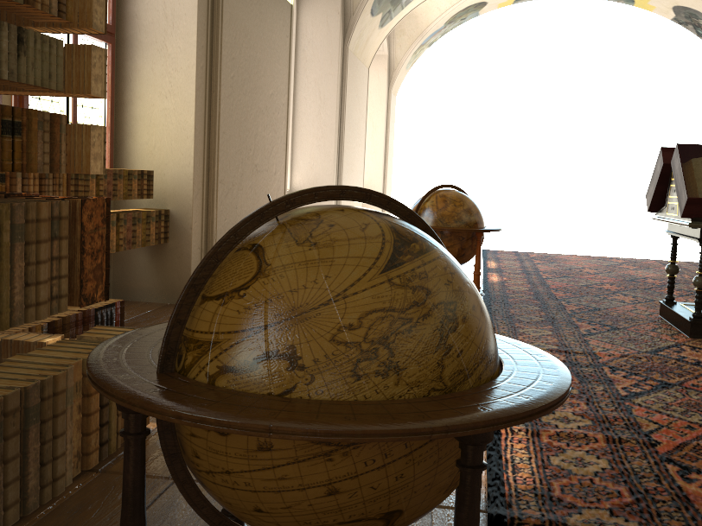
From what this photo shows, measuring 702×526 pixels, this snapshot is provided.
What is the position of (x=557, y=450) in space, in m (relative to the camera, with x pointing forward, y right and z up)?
(4.20, 1.14, -1.03)

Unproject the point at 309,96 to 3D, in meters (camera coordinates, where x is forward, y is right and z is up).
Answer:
(15.86, -0.87, 3.45)

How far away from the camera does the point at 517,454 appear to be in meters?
4.11

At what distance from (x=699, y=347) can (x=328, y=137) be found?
10.1 m

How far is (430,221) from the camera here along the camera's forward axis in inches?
327

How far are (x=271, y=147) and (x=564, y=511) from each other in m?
8.15

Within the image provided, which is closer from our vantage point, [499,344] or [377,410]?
[377,410]

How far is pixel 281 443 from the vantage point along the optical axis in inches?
66.8

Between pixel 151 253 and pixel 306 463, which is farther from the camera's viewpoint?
pixel 151 253

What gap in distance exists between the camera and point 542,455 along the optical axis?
4100 mm

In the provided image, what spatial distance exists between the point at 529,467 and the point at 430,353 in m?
2.45

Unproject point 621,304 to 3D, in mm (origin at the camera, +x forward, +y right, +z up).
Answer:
(9644, 3433, -527)

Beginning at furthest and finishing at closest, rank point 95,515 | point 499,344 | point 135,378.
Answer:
point 95,515 → point 499,344 → point 135,378

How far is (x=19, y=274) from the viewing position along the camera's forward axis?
11.9 feet

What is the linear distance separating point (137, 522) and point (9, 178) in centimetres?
428

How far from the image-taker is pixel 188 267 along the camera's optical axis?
8.35 meters

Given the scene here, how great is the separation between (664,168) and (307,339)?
7584mm

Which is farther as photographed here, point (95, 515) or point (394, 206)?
point (95, 515)

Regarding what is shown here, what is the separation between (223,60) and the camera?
8.64 meters

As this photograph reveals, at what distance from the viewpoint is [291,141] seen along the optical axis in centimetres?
1597

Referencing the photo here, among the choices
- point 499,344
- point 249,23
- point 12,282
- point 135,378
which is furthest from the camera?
point 249,23

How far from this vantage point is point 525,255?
52.1ft

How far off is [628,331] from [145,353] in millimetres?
6745
